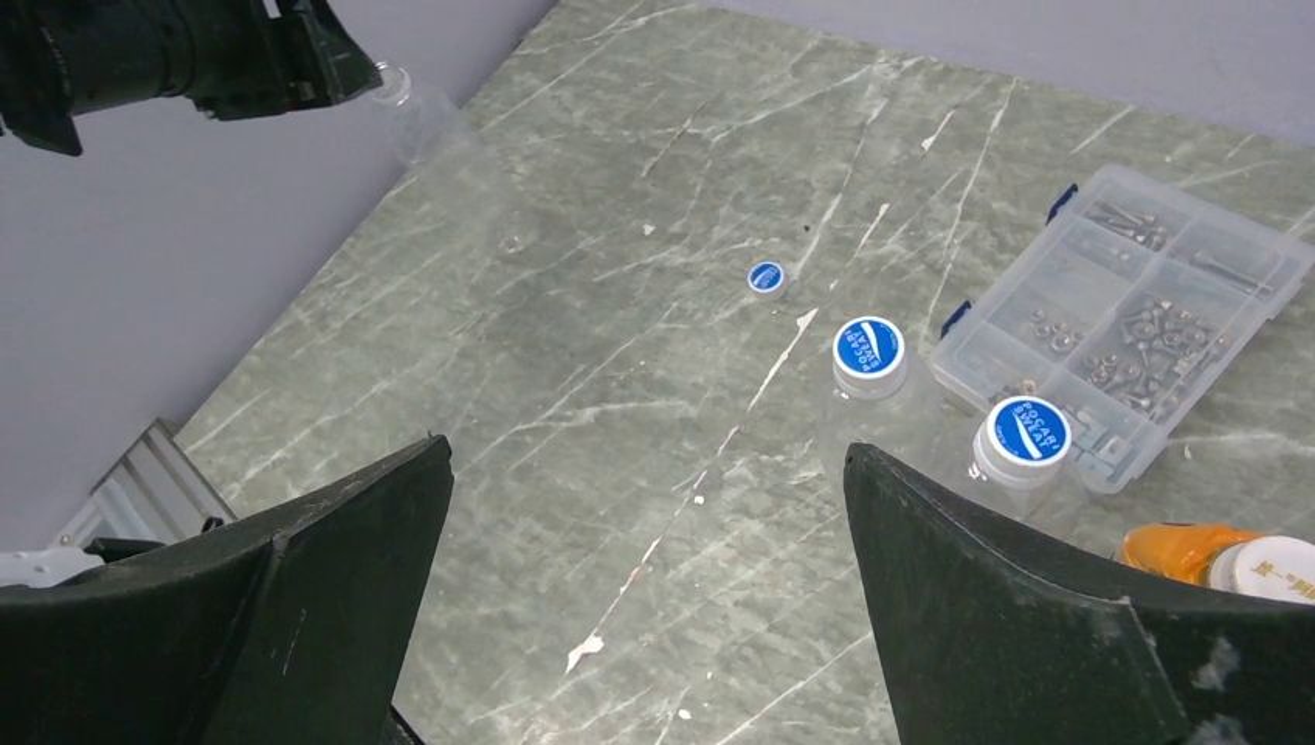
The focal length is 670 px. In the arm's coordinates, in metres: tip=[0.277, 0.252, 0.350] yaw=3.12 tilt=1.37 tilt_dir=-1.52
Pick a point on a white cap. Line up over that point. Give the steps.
White cap: pixel (869, 368)
Where the gripper would land: (826, 632)
Offset right in the picture: about 0.049 m
Offset up in the picture: about 0.078 m
Picture right, in the arm's axes = (cos(yaw), sin(yaw)) = (cos(3.12), sin(3.12)) = (-1.000, 0.022)
Picture up, in the arm's axes = (-sin(yaw), cos(yaw)) = (-0.022, -1.000)
Move = offset right * picture right + offset up * picture up = 0.049 * (-1.000, 0.022) + 0.078 * (-0.022, -1.000) = (-0.051, -0.077) m
Goal = tip + move = (0.277, 0.252) + (-0.051, -0.077) = (0.226, 0.175) m
Distance to move = sqrt((-0.051)^2 + (-0.077)^2) = 0.092 m
Already lined up (within 0.02 m)? 0.092 >= 0.02, so no
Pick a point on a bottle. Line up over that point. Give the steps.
Bottle: pixel (1207, 554)
Where the gripper would land: (826, 632)
Offset right in the picture: about 0.154 m
Offset up in the picture: about -0.001 m
Picture right, in the arm's axes = (cos(yaw), sin(yaw)) = (cos(3.12), sin(3.12)) = (-1.000, 0.022)
Picture up, in the arm's axes = (-sin(yaw), cos(yaw)) = (-0.022, -1.000)
Move = offset right * picture right + offset up * picture up = 0.154 * (-1.000, 0.022) + (-0.001) * (-0.022, -1.000) = (-0.154, 0.004) m
Goal = tip + move = (0.277, 0.252) + (-0.154, 0.004) = (0.123, 0.256) m
Distance to move = sqrt((-0.154)^2 + 0.004^2) = 0.154 m
Already lined up (within 0.02 m)? 0.154 >= 0.02, so no
